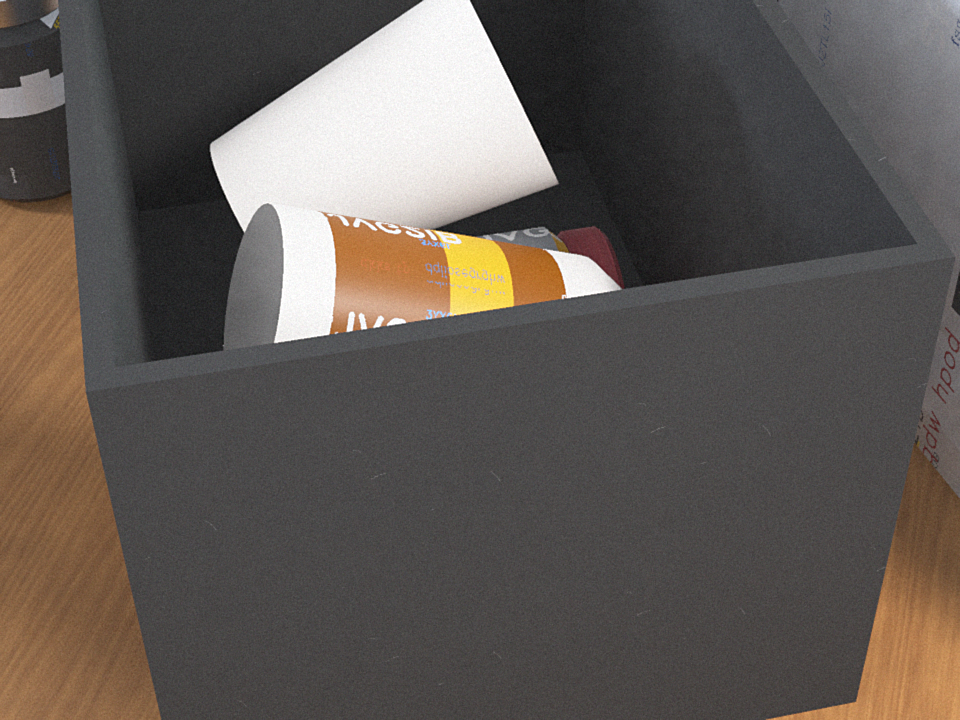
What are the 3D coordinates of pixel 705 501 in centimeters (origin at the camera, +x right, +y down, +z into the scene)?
(5.8, 3.6, 43.0)

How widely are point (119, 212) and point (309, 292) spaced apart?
84mm

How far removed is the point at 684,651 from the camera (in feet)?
1.542

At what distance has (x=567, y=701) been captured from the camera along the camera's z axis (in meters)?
0.473

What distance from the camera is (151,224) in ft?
2.236

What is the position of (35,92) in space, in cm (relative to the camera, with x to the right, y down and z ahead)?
(-17.4, -10.5, 66.0)

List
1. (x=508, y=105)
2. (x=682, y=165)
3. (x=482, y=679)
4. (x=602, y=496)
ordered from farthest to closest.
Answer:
(x=682, y=165), (x=508, y=105), (x=482, y=679), (x=602, y=496)

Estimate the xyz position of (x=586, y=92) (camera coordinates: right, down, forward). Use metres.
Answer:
(0.044, -0.109, 0.690)

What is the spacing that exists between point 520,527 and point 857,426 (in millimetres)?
88

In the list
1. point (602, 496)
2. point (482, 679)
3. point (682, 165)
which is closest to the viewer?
point (602, 496)

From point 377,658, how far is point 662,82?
9.44 inches

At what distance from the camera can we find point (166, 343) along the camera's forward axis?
0.627 meters

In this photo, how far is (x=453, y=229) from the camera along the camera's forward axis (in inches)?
26.63

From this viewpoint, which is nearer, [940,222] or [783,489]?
[783,489]

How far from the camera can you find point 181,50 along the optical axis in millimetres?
644

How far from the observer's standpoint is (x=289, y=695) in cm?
44.5

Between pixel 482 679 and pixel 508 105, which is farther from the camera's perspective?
pixel 508 105

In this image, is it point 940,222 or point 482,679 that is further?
point 940,222

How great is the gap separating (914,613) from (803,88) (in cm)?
17.9

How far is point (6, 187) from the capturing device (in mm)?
687

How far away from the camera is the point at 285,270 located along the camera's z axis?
0.467 meters

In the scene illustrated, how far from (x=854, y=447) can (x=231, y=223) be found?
32.9 cm

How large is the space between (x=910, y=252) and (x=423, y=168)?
176mm
